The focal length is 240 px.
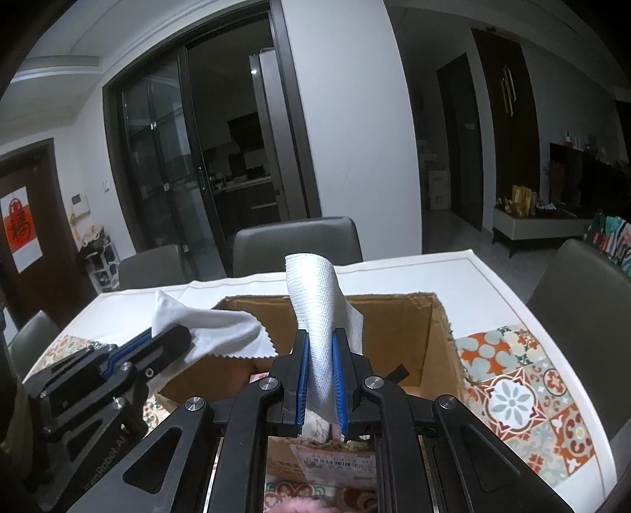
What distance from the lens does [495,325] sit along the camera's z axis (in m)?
0.325

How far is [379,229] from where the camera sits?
138.6 centimetres

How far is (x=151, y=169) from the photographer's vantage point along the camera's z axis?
4.551ft

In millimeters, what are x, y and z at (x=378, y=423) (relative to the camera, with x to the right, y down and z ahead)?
(19, 48, 65)

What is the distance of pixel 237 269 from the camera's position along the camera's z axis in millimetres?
686

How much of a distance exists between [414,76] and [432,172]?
1476 mm

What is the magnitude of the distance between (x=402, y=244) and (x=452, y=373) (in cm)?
136.5

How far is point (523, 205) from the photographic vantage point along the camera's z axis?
155.9 centimetres

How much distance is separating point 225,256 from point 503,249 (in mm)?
2517

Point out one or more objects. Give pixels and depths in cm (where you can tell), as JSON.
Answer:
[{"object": "patterned tile cloth", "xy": [521, 395]}, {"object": "white textured cloth", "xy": [316, 299], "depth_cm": 12.3}, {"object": "box", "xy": [442, 339], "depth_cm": 17.3}]

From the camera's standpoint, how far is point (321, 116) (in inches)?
43.45

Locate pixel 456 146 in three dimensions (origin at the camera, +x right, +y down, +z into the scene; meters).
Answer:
(1.795, -1.646, 2.508)

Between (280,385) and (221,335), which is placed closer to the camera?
(280,385)

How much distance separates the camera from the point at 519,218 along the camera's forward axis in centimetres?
154.9

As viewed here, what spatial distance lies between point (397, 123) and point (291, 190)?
768 millimetres

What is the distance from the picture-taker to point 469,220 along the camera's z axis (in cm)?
261.1

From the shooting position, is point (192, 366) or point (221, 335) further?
point (192, 366)
